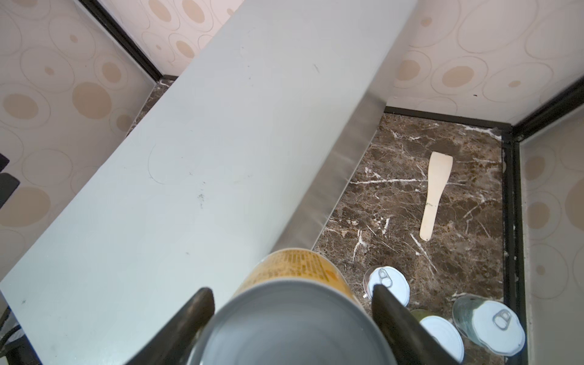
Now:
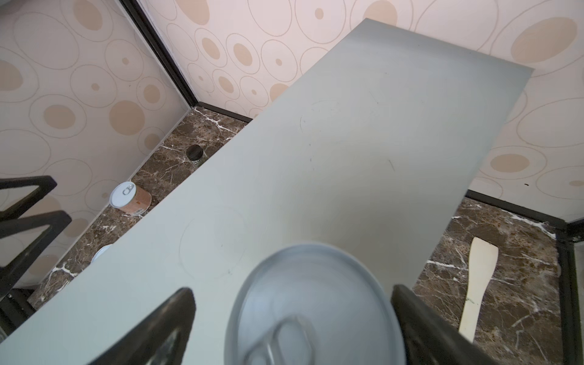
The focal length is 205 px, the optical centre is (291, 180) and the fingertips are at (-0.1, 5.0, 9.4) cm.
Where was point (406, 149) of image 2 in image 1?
[329, 54]
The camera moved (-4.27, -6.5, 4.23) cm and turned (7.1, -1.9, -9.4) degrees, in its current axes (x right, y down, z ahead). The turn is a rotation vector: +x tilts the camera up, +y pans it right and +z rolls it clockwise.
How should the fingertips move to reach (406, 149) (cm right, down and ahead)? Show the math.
Match in image 1: (329, 54)
Lens distortion: small
Without the rotation = (329, 54) rotated by (-7.1, 1.9, 9.4) degrees = (350, 94)
Disparity in x = 350 − 406 = -56 px
Pixels from centre = 350 − 291 = 59 px
Depth = (focal length × move right − pixels from centre × move ahead) ÷ disparity = (205 × (-4.27) − 59 × 4.23) ÷ (-56) = (-875.35 − 249.57) ÷ (-56) = -1124.92 ÷ (-56) = 20.1 cm
Right of the camera ≈ 11.3 cm
Down from the camera ≈ -2.8 cm
From the fingertips = (right, down, depth) − fingertips = (11.3, -2.8, 20.1) − (-0.1, 5.0, 9.4) = (11.4, -7.8, 10.7) cm
Between the fingers? no
